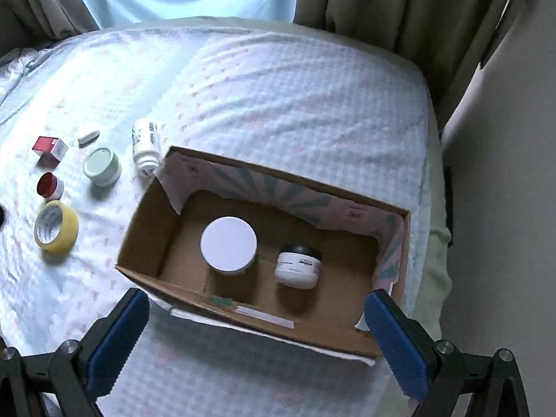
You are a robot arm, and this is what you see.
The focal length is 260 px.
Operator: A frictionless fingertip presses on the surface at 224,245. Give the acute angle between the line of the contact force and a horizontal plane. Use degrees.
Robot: 88
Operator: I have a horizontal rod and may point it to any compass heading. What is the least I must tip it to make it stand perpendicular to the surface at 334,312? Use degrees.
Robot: 86
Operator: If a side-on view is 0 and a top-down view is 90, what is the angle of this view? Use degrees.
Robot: 67
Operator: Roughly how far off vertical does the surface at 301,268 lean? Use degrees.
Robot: 74
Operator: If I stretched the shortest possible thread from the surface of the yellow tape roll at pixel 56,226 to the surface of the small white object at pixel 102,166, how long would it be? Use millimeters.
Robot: 64
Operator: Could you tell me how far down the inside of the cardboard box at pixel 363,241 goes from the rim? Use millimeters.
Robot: 91
